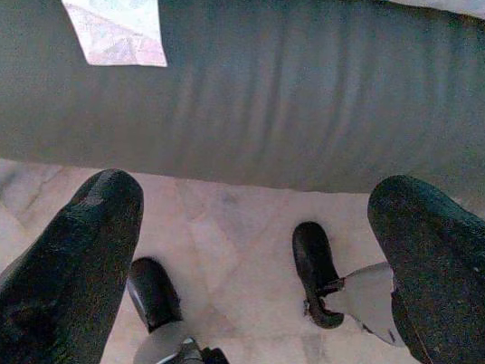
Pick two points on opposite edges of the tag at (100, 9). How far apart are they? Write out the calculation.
Physical size ≈ 4.3 cm
Endpoints: (68, 14), (157, 3)
Apparent size = √((157 - 68)² + (14 - 3)²) = 90 px
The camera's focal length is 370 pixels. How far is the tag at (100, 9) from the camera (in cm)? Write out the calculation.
Depth = focal length · physical size / apparent size = 370 · 4.3 / 90 = 17.7 cm
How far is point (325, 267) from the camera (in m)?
0.67
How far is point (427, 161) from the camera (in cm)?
28.3
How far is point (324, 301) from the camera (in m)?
0.66
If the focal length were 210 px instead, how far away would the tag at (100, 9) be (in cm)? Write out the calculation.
Depth = focal length · physical size / apparent size = 210 · 4.3 / 90 = 10.0 cm
